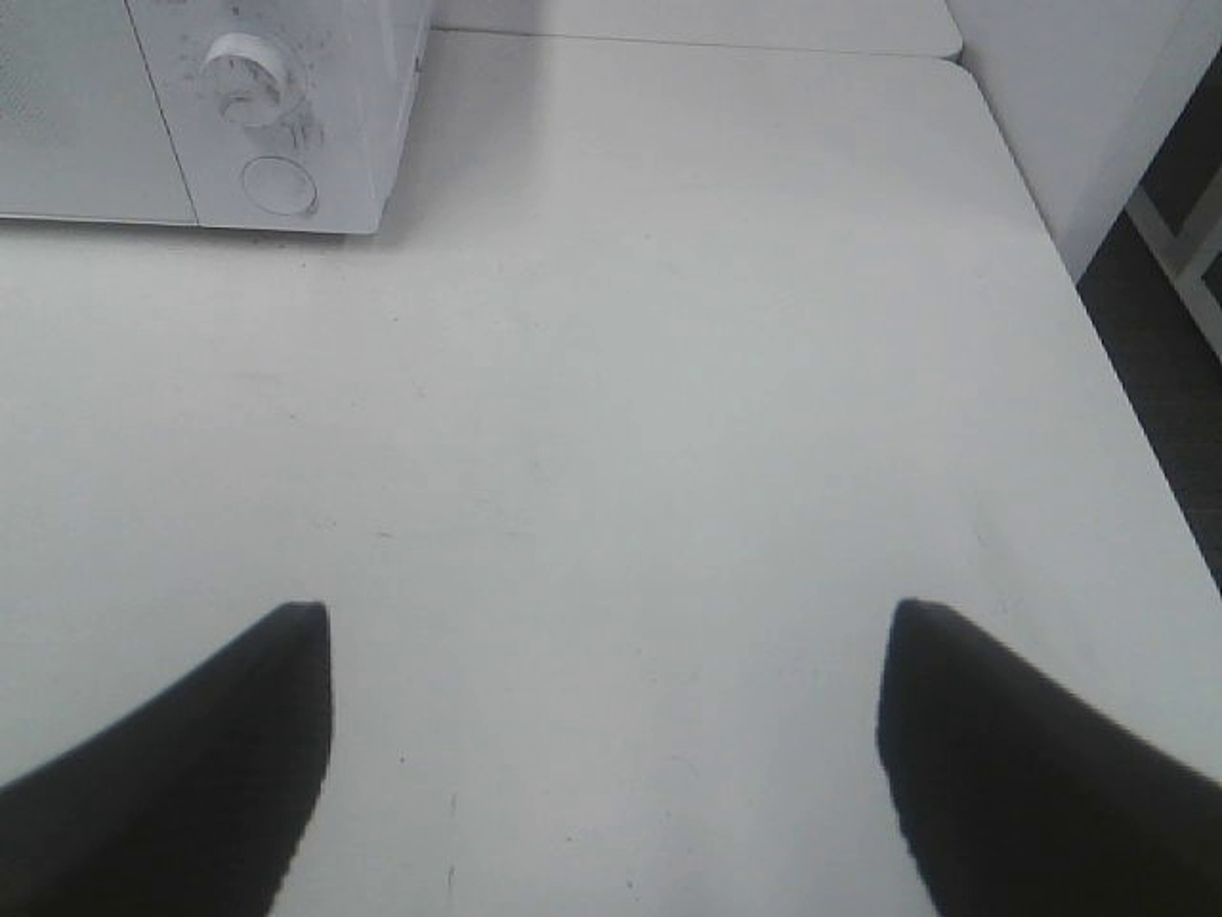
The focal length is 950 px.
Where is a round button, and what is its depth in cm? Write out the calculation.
Pixel: (277, 182)
Edges: (243, 186), (316, 186)
Apparent span = 316 - 243 = 73 px
Actual span ~ 3.6 cm
Depth = focal length * actual span / apparent span = 950 * 3.6 / 73 = 46.8 cm
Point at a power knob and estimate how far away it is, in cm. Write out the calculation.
Pixel: (252, 81)
Edges: (210, 91), (293, 64)
Apparent span = sqrt((293 - 210)**2 + (91 - 64)**2) = 87 px
Actual span ~ 3.8 cm
Depth = focal length * actual span / apparent span = 950 * 3.8 / 87 = 41.5 cm
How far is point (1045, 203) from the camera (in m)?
0.591
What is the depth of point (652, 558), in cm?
41.3
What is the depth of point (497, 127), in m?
0.606
